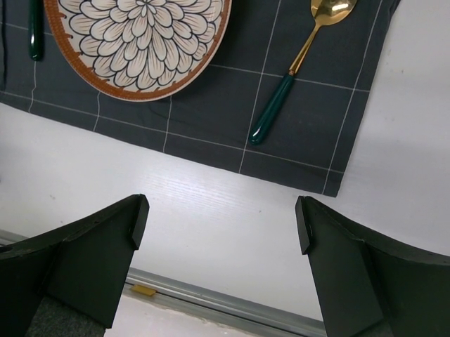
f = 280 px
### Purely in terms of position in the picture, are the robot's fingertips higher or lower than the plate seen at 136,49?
Lower

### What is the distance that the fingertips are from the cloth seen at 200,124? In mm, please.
193 mm

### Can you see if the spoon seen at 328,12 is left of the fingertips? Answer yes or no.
No

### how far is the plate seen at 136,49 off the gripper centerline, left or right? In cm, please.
Left: 10.3 cm

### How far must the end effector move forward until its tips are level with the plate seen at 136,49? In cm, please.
22.1 cm

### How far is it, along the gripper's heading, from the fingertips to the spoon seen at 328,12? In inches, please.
8.0 in

